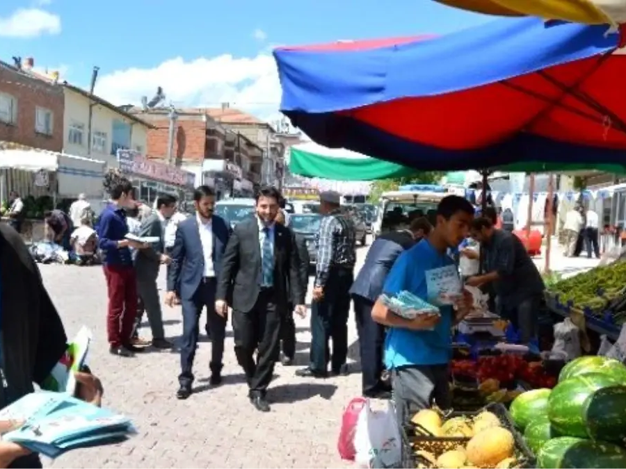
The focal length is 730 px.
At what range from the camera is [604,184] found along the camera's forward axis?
3193 centimetres

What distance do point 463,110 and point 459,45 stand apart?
2421mm

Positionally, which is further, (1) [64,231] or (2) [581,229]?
(2) [581,229]

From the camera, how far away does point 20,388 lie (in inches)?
86.8

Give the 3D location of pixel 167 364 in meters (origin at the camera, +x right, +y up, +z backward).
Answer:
(-1.73, -1.55, -8.66)

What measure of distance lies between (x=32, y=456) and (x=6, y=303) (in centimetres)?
49

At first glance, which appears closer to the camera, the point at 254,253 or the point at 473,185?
the point at 254,253

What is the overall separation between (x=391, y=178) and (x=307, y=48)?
7.21 m

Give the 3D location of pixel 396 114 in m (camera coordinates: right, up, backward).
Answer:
(0.62, 0.90, -5.49)

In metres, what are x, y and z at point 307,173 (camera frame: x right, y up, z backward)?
(-0.07, 0.77, -9.17)

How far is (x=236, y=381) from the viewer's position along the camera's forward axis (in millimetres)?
7972

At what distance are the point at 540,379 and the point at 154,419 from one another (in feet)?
10.9

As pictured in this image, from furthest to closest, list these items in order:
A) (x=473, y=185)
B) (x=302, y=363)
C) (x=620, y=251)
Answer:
1. (x=473, y=185)
2. (x=620, y=251)
3. (x=302, y=363)

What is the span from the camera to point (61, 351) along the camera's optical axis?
254 cm

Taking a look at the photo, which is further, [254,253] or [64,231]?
[64,231]

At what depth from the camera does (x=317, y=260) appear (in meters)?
8.25

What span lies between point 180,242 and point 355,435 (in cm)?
427

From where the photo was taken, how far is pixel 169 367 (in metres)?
8.49

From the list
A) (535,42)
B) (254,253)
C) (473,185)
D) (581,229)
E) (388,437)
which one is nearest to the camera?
(535,42)

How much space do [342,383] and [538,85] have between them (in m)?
4.09

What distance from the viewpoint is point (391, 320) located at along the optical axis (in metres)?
4.28

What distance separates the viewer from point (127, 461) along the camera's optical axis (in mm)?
5490

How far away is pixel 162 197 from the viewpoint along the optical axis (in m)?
10.2
